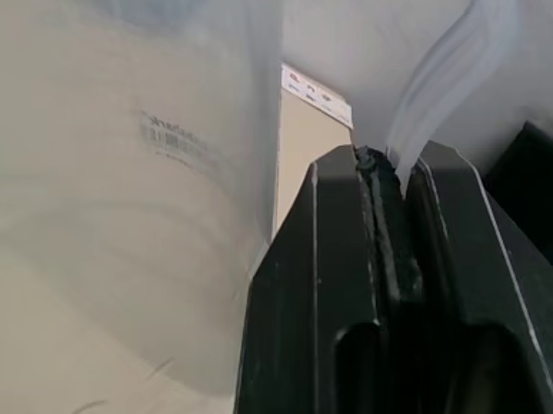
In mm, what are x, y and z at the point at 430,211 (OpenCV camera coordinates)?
(18, 1, 65)

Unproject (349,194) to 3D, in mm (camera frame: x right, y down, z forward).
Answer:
(9, -2, 69)

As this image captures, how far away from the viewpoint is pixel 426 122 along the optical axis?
0.074 meters

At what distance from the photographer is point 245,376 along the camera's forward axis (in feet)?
0.197

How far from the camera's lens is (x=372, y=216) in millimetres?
68

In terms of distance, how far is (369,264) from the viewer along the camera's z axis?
0.203ft

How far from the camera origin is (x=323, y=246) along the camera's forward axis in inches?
2.50

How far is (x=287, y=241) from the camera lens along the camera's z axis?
0.066m

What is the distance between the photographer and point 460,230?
6.3cm

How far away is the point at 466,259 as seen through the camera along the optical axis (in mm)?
60

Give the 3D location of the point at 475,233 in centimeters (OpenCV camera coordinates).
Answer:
(2.3, 0.3, 6.2)

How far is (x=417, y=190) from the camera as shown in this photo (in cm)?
6.9
